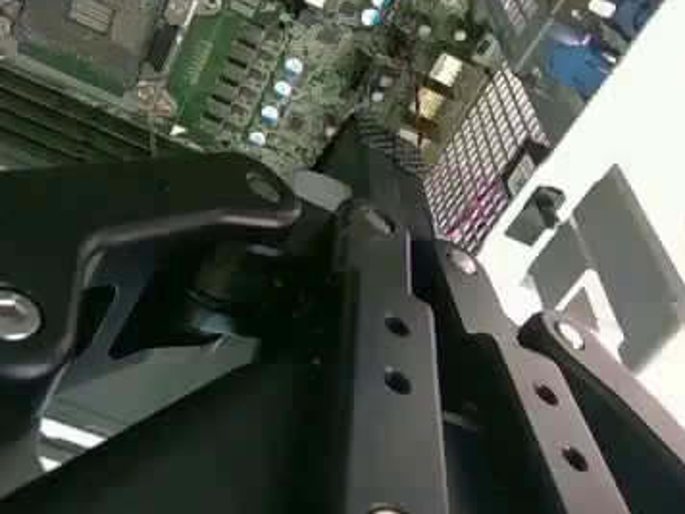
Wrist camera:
What's the z-distance of the spot at (x=52, y=488) from the camera? Tell me briefly. -> I'd estimate 65 millimeters.
How far does the spot at (x=74, y=253) lie from the point of view of this shot? Tell me briefly. -> Close to 84 millimeters.
So how far is the spot at (x=8, y=399) from the spot at (x=480, y=359)? Tell me briefly. -> Just about 61 millimeters.
Camera distance of the spot at (x=480, y=359)? Tell me briefly. -> Depth: 106 millimeters.
From where this photo was taken, how far away is the spot at (x=8, y=399)? Tell me briefly. -> 69 millimeters.
Could you check if the spot at (x=474, y=347) is closer to the camera than 260 millimeters? -> yes
